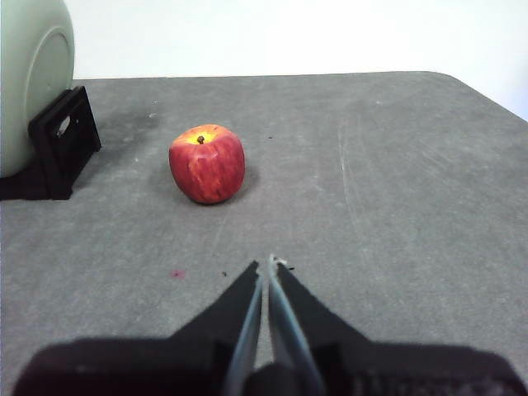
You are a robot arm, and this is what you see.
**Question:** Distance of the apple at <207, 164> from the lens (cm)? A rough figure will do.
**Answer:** Approximately 33 cm

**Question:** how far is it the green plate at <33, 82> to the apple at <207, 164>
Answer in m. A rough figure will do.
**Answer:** Approximately 0.17 m

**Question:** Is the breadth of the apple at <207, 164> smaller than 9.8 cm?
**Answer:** Yes

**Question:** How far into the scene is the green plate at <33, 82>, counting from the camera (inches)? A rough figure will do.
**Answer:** Approximately 13 in

